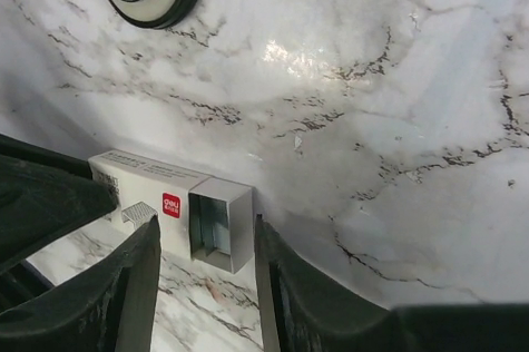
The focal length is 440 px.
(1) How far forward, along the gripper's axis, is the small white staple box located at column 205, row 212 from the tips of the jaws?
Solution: 12 mm.
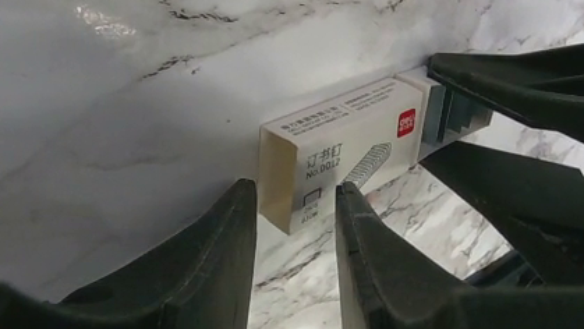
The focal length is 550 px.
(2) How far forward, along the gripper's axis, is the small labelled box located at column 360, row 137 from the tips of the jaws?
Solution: 15 mm.
